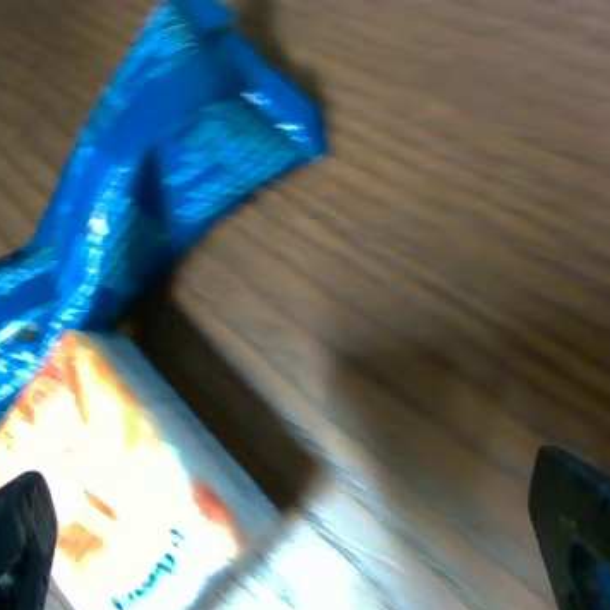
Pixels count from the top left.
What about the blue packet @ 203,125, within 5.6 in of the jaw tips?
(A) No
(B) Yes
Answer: (B) Yes
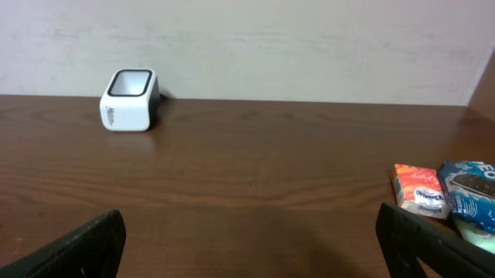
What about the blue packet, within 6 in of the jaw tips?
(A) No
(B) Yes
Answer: (A) No
